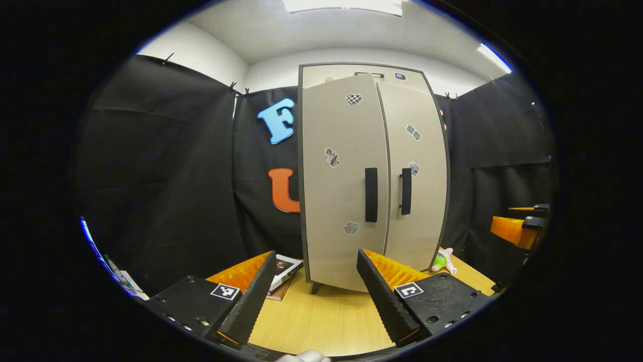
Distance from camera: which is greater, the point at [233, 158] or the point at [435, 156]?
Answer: the point at [233, 158]
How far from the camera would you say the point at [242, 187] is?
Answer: 945 millimetres
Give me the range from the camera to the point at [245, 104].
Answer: 952 millimetres
